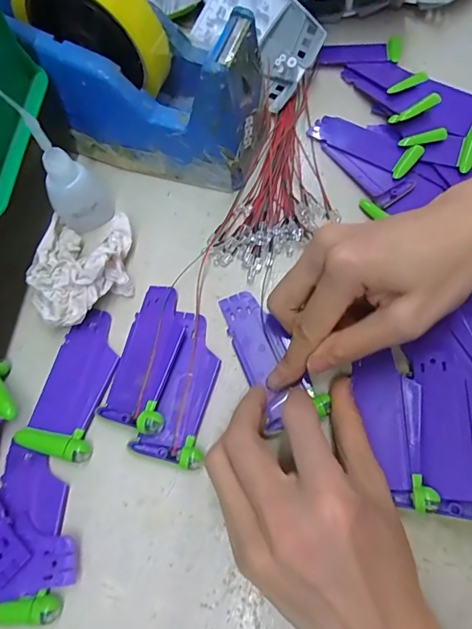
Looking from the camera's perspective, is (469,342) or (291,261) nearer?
(469,342)

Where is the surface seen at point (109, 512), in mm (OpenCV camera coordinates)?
(-71, 110, 242)

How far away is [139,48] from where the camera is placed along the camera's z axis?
24.8 cm

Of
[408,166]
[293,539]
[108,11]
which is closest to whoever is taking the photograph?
[293,539]

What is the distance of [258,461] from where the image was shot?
0.196m

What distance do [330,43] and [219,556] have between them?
15.19 inches

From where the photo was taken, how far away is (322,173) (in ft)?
1.021

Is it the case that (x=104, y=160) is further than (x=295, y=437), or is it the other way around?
(x=104, y=160)

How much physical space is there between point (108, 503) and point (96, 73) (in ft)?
0.823

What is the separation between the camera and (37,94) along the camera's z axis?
263 mm

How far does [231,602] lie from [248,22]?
314mm

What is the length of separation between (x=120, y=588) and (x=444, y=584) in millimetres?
166

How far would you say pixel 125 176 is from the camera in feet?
1.041

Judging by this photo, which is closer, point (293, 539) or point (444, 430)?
point (293, 539)

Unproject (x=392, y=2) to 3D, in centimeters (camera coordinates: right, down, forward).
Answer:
(13.1, -26.0, 34.9)

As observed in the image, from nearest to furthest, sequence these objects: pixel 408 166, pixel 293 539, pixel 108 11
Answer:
pixel 293 539 < pixel 108 11 < pixel 408 166

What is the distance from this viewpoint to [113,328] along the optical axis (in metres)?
0.277

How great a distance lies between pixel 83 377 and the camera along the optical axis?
263 mm

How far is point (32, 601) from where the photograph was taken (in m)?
0.219

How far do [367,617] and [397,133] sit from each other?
0.291 metres

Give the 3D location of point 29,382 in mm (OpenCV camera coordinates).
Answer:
(-128, 42, 264)

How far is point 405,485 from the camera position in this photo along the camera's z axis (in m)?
0.230

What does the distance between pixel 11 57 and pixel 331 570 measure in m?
0.308
